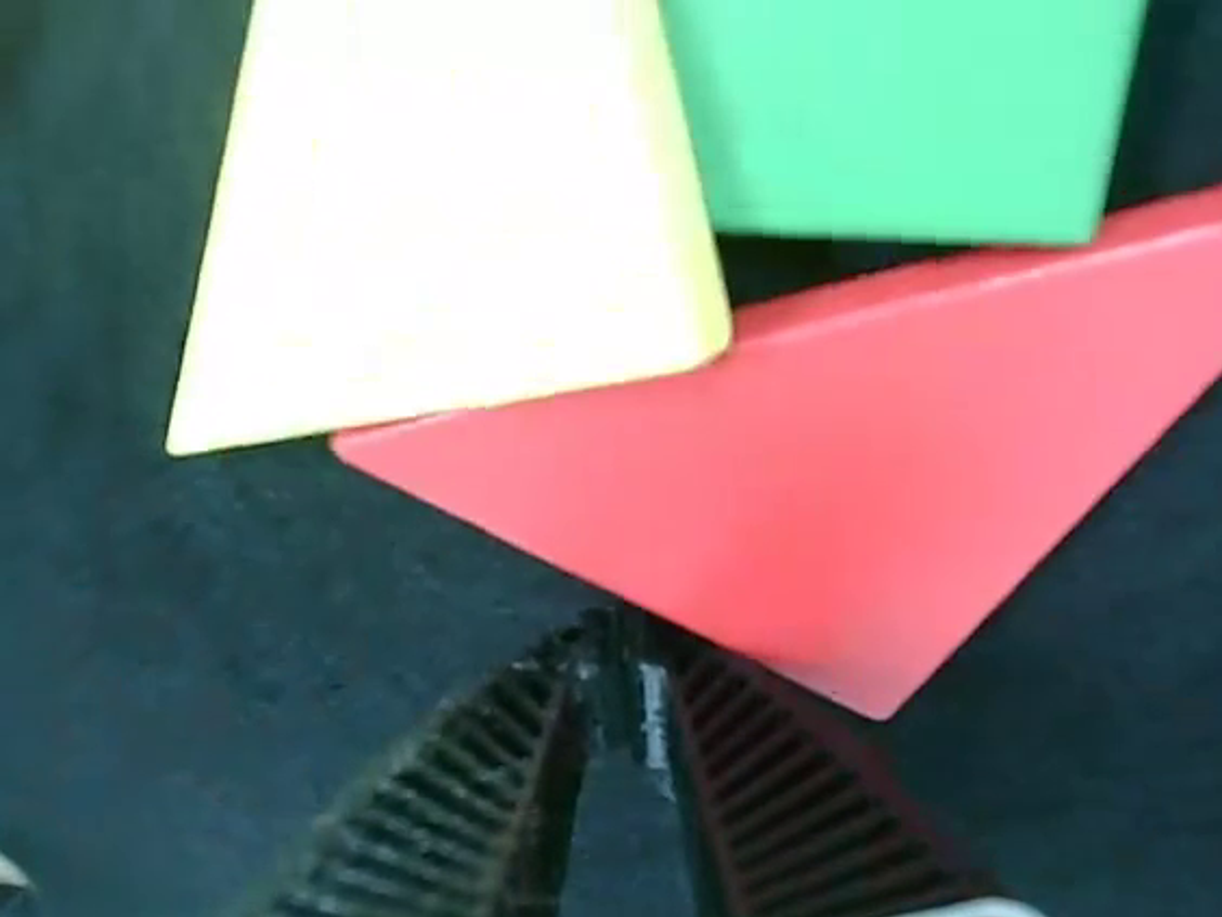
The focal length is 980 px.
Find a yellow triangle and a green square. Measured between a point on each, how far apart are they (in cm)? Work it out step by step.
Yellow triangle: pixel (460, 222), depth: about 9.0 cm
Green square: pixel (932, 120), depth: about 8.1 cm
Offset across the image: about 4.1 cm
Depth offset = 9.0 - 8.1 = 0.9 cm
Total distance = sqrt(offset across the image^2 + depth offset^2) = sqrt(4.1^2 + 0.9^2) = 4.2 cm
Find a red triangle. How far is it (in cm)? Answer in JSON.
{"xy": [826, 499], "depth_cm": 10.3}
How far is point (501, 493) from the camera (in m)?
0.11
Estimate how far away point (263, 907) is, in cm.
8.3
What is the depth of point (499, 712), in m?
0.11
